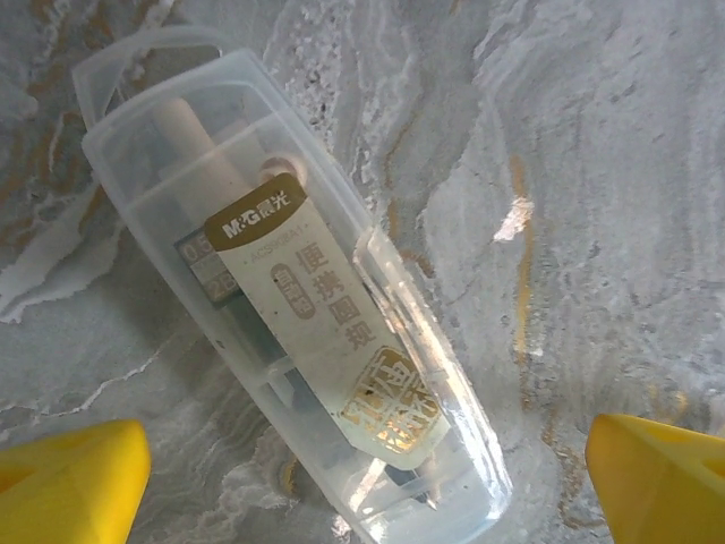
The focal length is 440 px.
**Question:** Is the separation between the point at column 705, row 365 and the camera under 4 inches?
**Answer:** No

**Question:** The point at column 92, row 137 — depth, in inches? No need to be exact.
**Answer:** Approximately 4 inches

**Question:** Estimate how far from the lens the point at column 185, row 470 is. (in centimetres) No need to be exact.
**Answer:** Approximately 12 centimetres

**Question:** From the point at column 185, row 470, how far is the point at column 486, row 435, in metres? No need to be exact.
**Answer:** Approximately 0.08 metres

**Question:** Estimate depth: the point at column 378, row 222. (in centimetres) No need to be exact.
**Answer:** Approximately 11 centimetres

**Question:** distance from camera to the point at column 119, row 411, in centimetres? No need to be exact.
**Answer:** Approximately 12 centimetres

